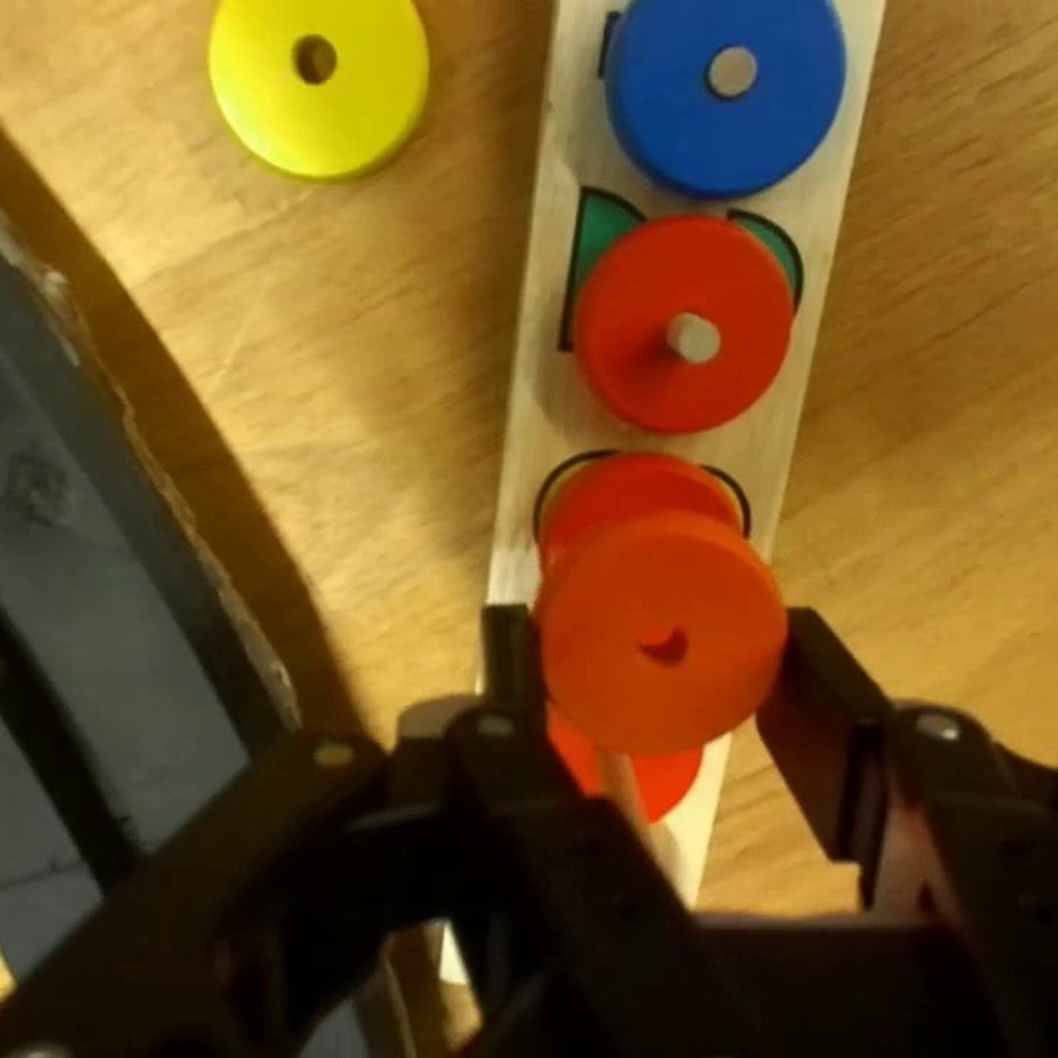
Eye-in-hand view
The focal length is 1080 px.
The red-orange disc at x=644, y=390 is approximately 4cm in width.
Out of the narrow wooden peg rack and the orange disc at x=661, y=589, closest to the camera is the orange disc.
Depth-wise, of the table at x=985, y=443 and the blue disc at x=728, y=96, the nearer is the blue disc.
